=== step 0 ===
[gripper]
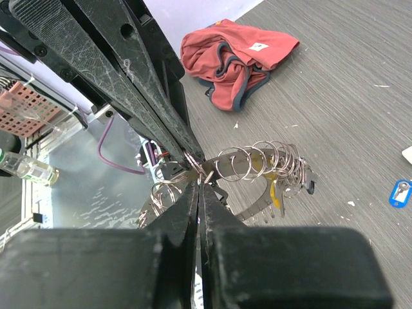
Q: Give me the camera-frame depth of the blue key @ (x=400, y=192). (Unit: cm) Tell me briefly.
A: Depth: 39.9 cm.
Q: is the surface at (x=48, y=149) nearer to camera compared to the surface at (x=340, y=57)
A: no
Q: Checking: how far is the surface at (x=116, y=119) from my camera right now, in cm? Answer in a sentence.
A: It's roughly 77.2 cm from the lens.
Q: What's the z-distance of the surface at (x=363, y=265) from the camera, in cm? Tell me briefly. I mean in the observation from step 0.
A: About 3.2 cm from the camera.
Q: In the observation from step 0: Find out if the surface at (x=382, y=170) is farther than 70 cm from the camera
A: no
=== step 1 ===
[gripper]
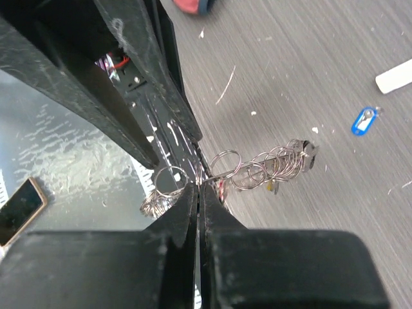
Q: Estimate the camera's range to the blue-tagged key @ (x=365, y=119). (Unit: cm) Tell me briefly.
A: About 39.6 cm from the camera.
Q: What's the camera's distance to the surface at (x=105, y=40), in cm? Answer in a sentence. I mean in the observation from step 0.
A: The depth is 13.9 cm.
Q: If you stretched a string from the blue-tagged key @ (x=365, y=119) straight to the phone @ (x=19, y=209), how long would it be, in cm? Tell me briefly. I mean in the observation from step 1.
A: Around 71.5 cm.
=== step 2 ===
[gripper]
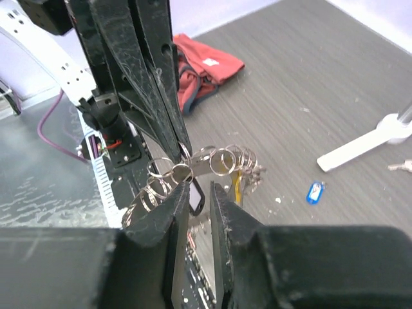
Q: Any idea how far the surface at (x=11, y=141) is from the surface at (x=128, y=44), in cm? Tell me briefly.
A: Roughly 70.6 cm in a straight line.
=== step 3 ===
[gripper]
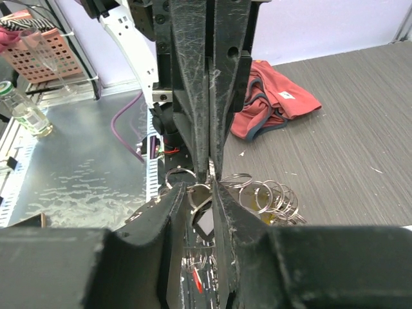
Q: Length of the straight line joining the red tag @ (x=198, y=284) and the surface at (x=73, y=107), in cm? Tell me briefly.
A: 67.2 cm
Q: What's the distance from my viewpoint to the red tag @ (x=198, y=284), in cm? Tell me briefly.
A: Close to 46.0 cm.
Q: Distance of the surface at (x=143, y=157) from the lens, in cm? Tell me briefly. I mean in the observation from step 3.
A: Close to 64.9 cm.
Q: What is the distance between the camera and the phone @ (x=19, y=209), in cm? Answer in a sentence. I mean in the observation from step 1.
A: It's roughly 56.6 cm from the lens.
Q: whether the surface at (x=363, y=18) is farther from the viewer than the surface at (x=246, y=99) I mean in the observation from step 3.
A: yes
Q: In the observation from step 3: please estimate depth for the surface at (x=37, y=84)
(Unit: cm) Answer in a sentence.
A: I'd estimate 91.0 cm.
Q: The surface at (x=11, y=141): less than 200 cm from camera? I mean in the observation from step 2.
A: yes
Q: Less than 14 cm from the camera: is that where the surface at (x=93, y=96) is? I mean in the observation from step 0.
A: no
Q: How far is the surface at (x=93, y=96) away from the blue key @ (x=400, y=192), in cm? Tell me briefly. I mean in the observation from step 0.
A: Just about 46.1 cm.
